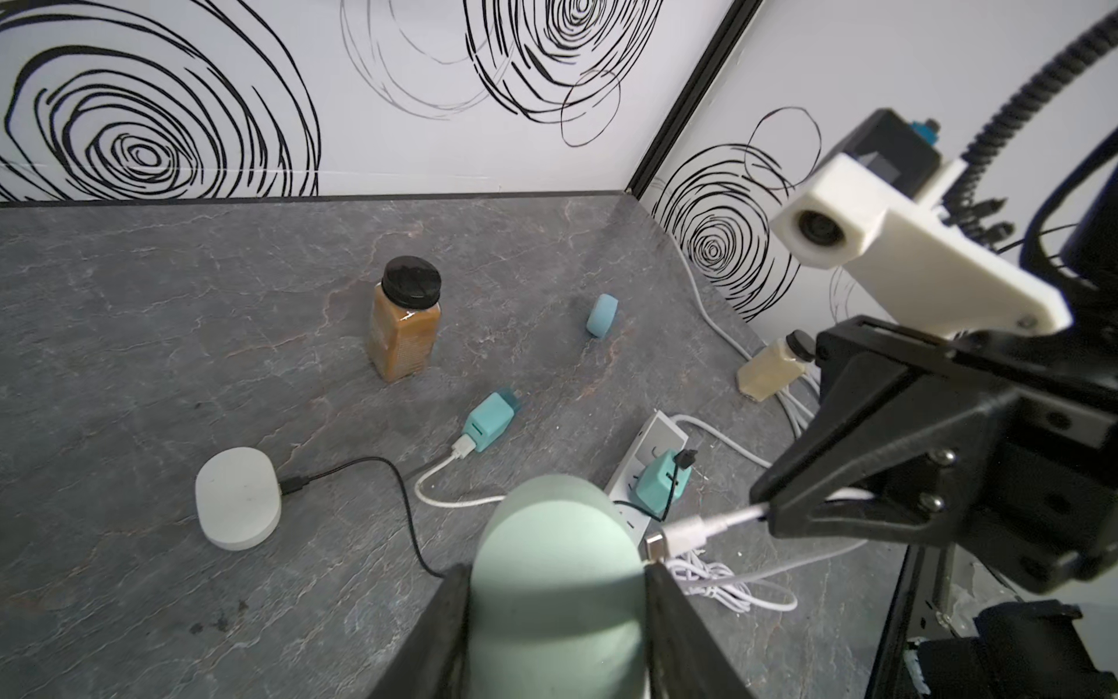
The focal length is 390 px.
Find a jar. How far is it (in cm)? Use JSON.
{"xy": [405, 314], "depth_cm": 30.3}
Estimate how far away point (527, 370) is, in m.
0.435
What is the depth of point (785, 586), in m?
0.416
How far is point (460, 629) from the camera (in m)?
0.077
